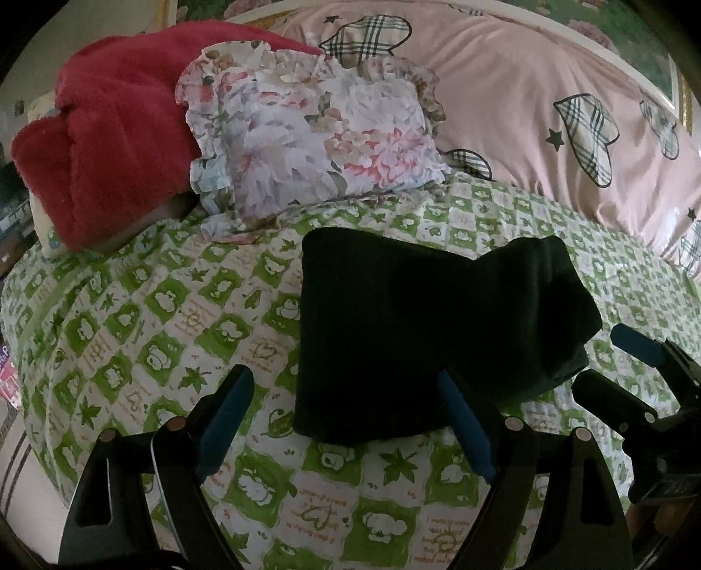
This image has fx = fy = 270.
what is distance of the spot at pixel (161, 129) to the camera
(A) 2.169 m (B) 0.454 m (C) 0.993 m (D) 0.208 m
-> D
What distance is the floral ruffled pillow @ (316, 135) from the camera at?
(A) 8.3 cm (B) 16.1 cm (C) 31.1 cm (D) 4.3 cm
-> C
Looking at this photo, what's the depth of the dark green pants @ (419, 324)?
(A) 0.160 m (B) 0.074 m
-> A
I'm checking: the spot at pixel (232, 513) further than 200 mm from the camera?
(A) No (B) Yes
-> A
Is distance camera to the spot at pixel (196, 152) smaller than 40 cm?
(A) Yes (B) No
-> A
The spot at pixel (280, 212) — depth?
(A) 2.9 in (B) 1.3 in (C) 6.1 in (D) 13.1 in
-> D
